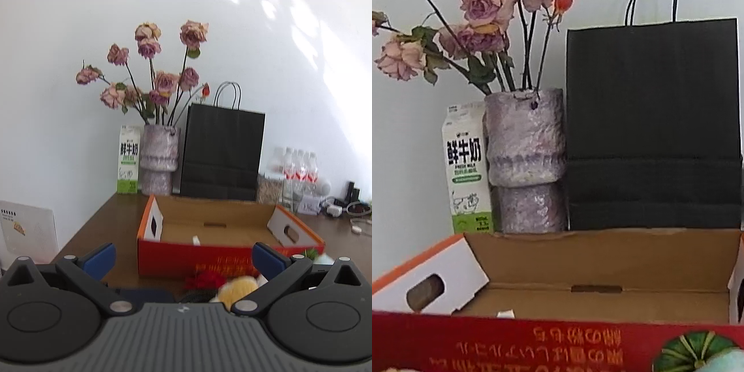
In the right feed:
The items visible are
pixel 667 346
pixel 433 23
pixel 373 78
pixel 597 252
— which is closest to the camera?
pixel 667 346

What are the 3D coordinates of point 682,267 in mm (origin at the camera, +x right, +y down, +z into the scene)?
(133, 86, 505)

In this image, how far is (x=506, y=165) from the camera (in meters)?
0.764

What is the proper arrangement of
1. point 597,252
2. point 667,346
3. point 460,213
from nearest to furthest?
1. point 667,346
2. point 597,252
3. point 460,213

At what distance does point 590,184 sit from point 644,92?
0.514 ft

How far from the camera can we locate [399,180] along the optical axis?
99.3 cm

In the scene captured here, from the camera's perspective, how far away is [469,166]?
81.6 centimetres

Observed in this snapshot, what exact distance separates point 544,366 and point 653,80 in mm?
479

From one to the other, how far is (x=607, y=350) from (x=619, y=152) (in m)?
0.441

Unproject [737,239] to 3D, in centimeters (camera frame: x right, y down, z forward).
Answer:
(18.6, 5.2, 48.0)

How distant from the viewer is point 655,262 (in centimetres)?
51.4

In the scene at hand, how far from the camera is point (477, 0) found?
630mm

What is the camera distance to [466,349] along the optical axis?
1.094 feet

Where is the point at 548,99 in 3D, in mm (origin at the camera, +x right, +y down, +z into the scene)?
(-17, -134, 747)

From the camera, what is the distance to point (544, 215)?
783 mm

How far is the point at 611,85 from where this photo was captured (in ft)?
2.313

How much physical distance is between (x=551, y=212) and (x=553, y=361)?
480 mm

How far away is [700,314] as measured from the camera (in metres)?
0.449

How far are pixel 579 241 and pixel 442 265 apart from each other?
0.154 m

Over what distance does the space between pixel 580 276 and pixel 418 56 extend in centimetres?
41.6

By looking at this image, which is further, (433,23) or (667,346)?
(433,23)

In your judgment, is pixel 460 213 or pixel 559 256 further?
pixel 460 213
